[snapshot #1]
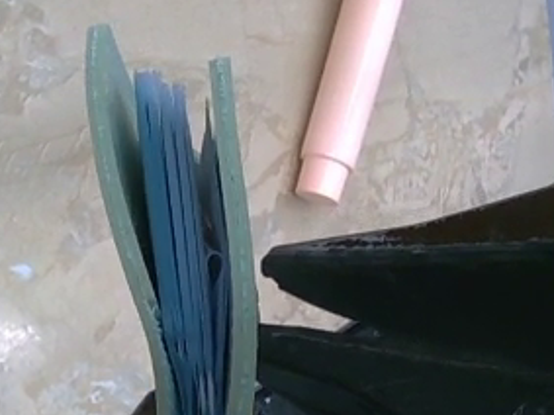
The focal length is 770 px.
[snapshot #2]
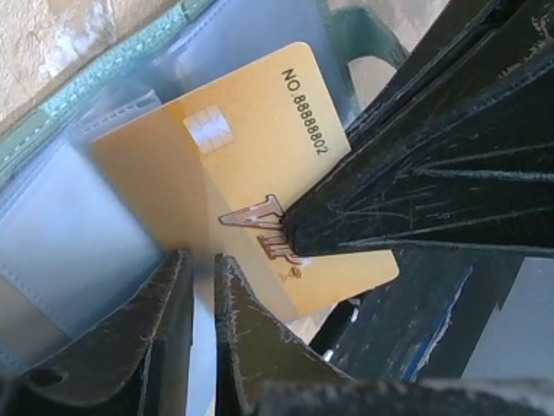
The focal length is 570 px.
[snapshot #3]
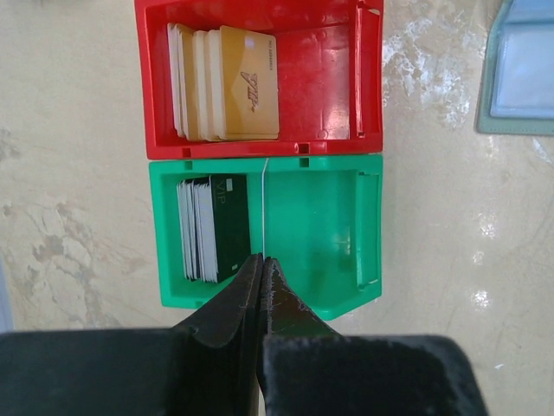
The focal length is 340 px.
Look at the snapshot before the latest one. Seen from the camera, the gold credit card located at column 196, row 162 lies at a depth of 5.2 in.
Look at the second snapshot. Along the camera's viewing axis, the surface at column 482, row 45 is 4.9 in out.
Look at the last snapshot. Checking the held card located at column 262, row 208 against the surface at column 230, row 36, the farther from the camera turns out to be the held card located at column 262, row 208.
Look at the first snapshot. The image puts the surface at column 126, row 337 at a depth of 13.6 in.
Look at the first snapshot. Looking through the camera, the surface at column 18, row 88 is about 12.2 in away.
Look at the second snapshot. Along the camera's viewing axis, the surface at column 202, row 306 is 6.4 in out.
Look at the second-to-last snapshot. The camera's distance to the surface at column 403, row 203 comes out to 5.5 in.
